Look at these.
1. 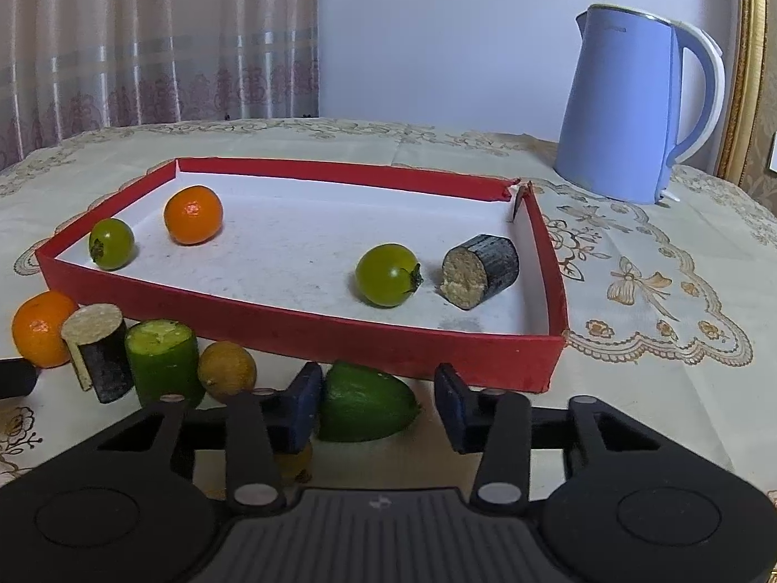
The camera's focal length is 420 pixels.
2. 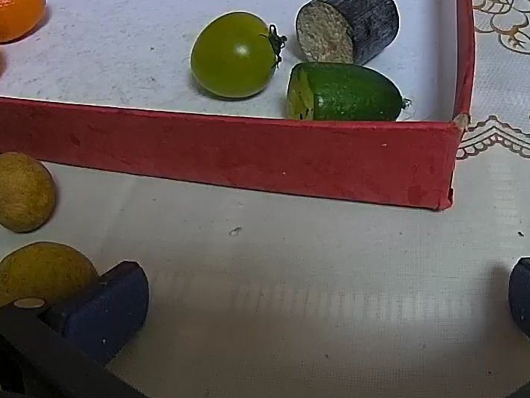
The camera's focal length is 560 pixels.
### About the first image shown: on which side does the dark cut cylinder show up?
left

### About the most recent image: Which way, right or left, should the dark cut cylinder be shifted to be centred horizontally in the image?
left

